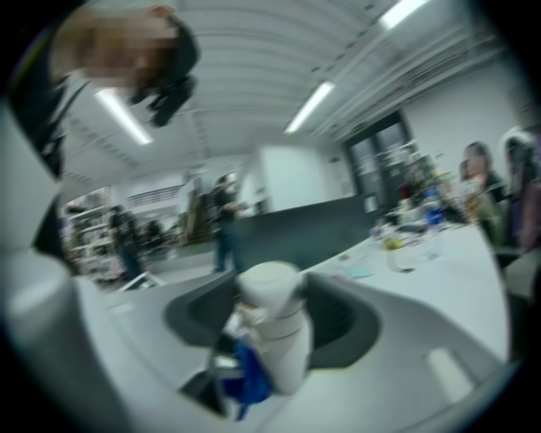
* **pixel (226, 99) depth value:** 1.63 m
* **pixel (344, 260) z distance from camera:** 0.48 m
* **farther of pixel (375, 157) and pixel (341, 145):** Pixel (341, 145)
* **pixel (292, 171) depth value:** 2.73 m
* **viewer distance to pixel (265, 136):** 2.58 m
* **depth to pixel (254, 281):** 0.11 m
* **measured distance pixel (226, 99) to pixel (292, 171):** 1.88 m
